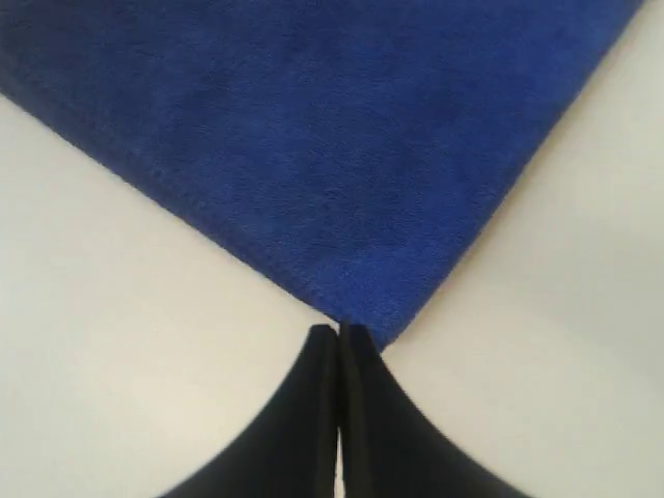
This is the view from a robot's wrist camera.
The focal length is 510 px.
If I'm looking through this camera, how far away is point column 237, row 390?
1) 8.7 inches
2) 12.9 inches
1

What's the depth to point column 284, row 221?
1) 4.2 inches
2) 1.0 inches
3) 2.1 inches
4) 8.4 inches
4

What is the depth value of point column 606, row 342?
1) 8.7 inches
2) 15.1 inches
1

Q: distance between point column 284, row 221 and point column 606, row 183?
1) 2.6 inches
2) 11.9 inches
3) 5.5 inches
3

